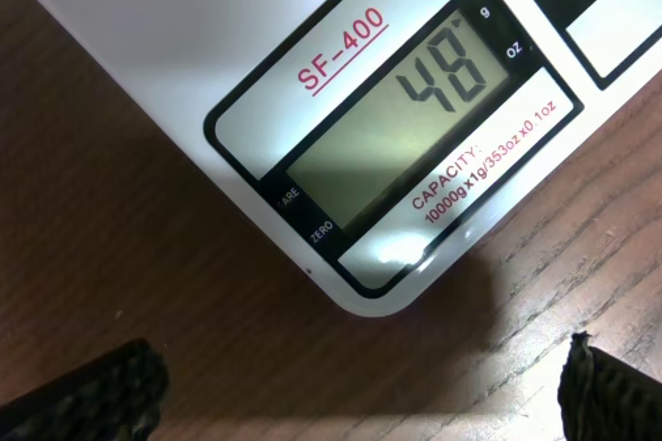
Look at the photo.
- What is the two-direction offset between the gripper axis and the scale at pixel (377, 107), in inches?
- 0.1 inches to the right and 2.1 inches up.
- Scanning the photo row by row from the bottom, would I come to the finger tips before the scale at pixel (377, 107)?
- Yes.
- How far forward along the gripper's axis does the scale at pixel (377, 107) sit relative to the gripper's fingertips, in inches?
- 1.0 inches.
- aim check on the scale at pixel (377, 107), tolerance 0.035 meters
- No.
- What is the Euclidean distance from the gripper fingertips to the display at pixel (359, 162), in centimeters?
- 4.7 centimeters.
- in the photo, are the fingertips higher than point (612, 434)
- Yes.
